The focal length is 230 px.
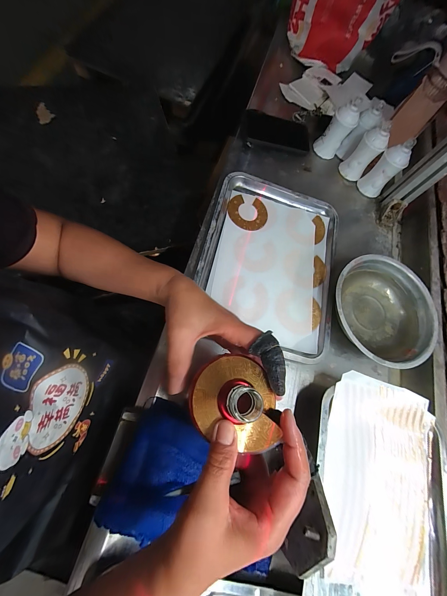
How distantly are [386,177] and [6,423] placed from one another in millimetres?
737

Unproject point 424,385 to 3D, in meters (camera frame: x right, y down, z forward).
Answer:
(0.356, 0.156, 0.409)

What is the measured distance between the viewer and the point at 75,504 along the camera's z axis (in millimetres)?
325

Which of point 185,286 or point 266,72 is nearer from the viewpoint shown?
point 185,286

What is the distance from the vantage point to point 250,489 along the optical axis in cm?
19.5

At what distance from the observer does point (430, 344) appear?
40.3cm

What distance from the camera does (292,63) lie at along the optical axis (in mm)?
655

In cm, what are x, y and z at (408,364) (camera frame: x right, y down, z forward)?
(30.8, 11.1, 38.5)

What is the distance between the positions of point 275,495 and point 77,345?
0.24m

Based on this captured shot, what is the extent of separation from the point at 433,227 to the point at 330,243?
24.5cm

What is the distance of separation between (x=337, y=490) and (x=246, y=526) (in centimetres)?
22.2

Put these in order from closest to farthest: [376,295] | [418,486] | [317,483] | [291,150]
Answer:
[317,483] < [418,486] < [376,295] < [291,150]

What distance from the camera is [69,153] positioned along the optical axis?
629mm

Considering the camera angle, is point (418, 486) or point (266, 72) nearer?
point (418, 486)

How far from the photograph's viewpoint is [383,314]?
0.46 meters

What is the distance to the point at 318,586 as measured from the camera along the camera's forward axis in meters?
0.27

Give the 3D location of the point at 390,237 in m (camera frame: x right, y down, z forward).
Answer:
(0.392, -0.142, 0.541)

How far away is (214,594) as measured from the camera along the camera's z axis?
0.923ft

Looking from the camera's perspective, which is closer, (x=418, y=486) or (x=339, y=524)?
(x=339, y=524)

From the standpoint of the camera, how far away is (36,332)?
0.22 m

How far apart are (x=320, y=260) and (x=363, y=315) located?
13.6cm

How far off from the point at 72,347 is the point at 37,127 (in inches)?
29.56

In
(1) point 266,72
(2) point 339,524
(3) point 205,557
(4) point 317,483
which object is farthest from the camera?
(1) point 266,72
